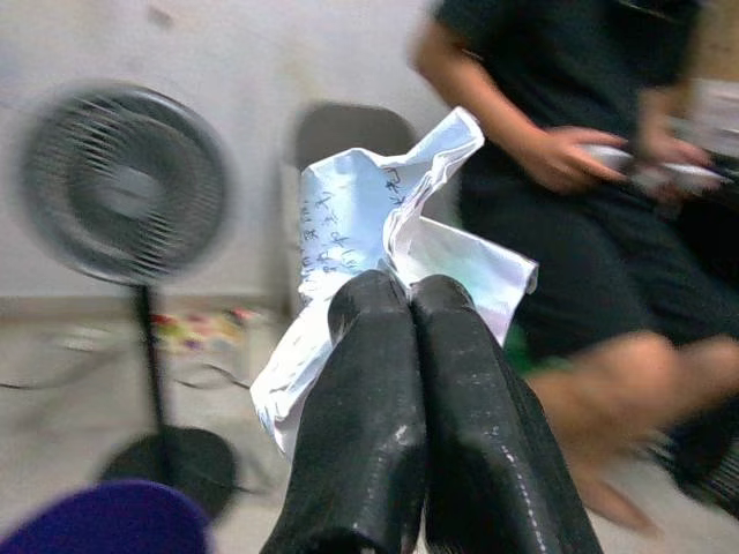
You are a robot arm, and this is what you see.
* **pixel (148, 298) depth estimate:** 75.1 cm
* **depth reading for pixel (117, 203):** 59.3 cm
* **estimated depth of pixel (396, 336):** 6.9 cm
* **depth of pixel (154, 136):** 59.3 cm
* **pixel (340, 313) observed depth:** 9.1 cm
